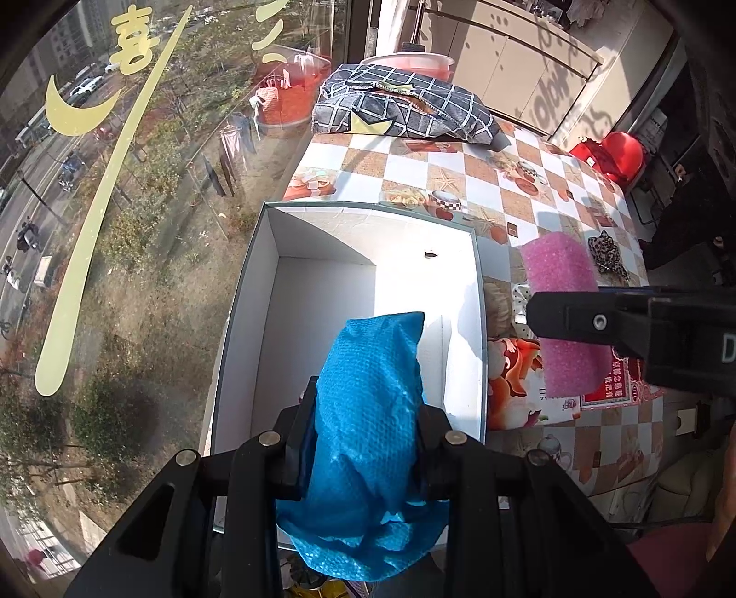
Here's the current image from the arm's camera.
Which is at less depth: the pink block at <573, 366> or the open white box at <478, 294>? The pink block is closest.
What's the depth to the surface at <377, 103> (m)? Somewhere near 0.357 metres.
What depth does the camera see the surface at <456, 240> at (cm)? 26.6 centimetres or so.
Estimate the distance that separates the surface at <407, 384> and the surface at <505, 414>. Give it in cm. Around 19.7 centimetres, point to point.
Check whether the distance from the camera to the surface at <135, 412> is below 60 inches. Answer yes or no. Yes
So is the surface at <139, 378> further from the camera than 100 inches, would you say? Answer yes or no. No
